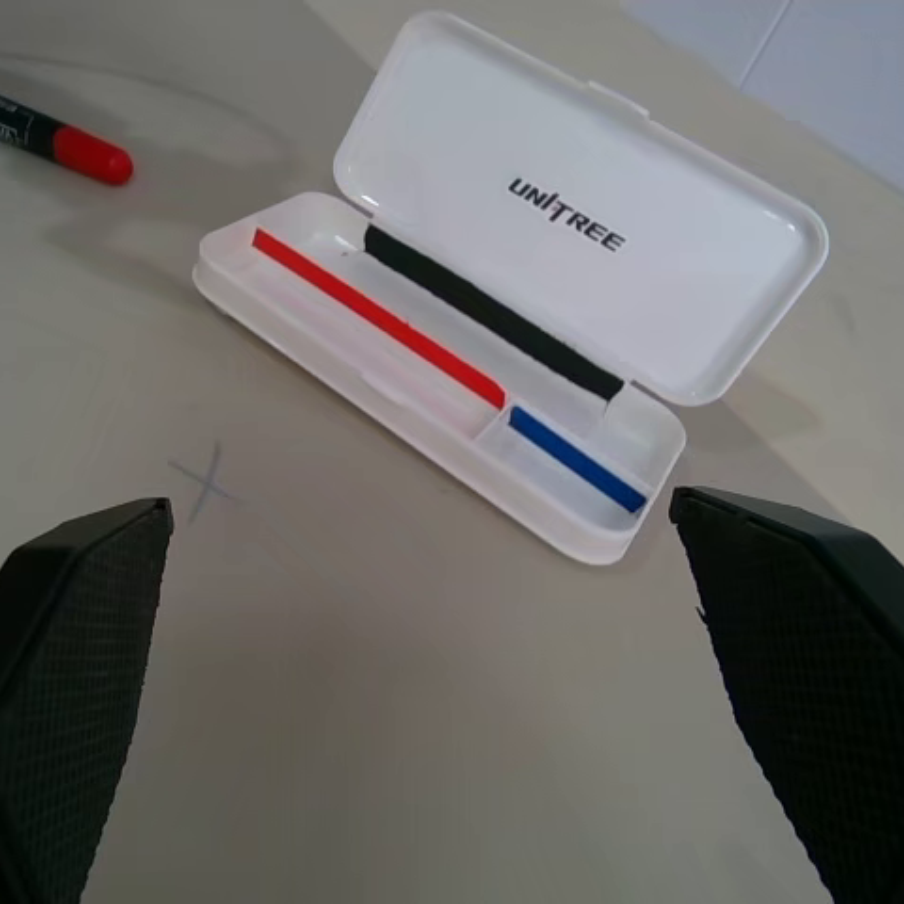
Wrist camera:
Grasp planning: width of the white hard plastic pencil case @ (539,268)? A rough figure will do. 19 cm
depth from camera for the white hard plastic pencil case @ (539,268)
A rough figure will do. 32 cm
